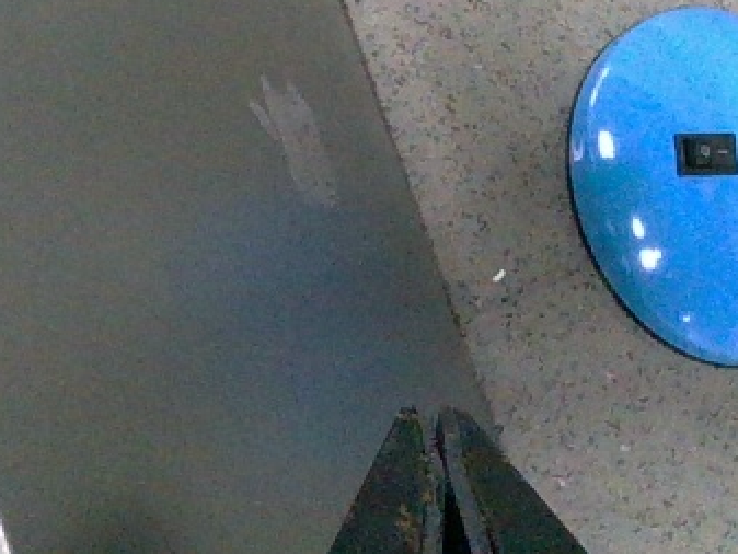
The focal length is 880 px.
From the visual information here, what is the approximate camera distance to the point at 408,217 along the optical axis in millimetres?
280

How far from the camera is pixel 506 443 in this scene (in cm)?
28.9

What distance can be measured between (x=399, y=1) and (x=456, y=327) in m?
0.12

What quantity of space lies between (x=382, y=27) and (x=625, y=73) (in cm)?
9.3

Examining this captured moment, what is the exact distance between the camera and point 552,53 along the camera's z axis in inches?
12.80

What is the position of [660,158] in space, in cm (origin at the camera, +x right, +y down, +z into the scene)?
(10.2, -4.2, 30.7)

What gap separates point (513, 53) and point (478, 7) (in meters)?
0.02

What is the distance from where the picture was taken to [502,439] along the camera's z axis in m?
0.29

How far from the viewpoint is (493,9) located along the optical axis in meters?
0.32

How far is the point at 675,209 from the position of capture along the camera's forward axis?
1.004 feet

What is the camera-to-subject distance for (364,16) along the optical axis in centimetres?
29.5

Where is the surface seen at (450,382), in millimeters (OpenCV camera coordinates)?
(24, 32, 267)

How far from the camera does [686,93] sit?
0.32 meters

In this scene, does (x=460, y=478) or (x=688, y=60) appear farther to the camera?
(x=688, y=60)

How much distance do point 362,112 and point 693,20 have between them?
151 millimetres

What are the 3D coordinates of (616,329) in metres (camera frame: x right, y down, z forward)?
(0.088, 0.018, 0.315)

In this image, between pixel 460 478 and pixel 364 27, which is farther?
pixel 364 27

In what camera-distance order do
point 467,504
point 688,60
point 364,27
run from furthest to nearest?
point 688,60 → point 364,27 → point 467,504

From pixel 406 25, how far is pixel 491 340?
113 mm

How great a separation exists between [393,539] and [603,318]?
0.25m

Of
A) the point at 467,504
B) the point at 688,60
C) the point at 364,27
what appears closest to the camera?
the point at 467,504

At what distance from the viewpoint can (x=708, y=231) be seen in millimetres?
309
